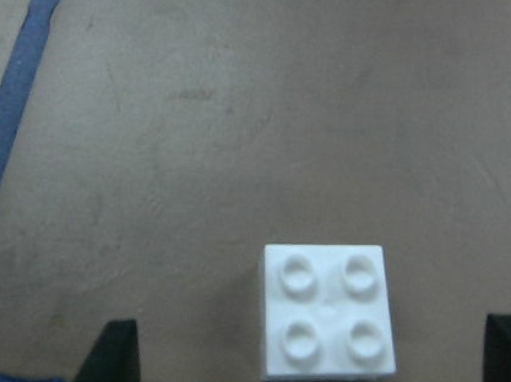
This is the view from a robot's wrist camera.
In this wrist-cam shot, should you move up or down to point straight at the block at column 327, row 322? up
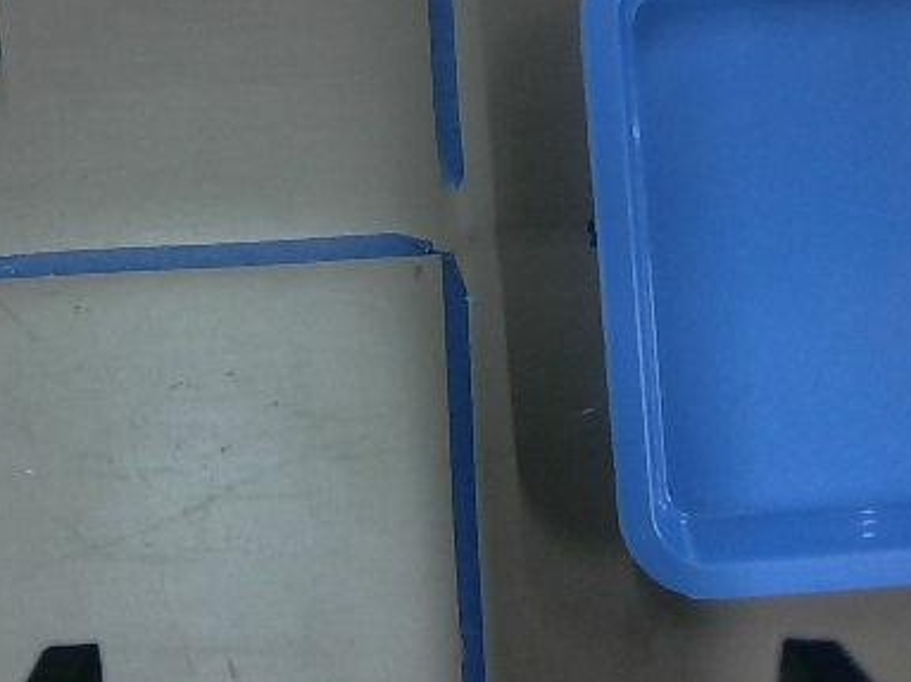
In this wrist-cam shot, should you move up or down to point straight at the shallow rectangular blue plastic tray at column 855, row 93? up
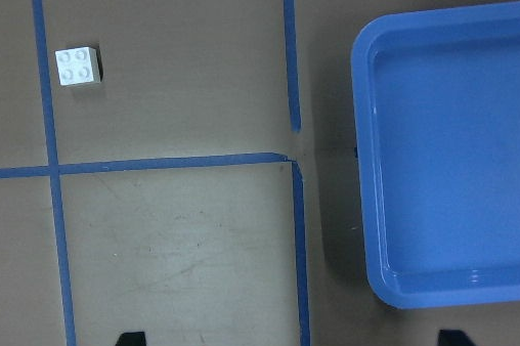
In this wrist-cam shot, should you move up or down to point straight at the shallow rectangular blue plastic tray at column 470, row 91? up
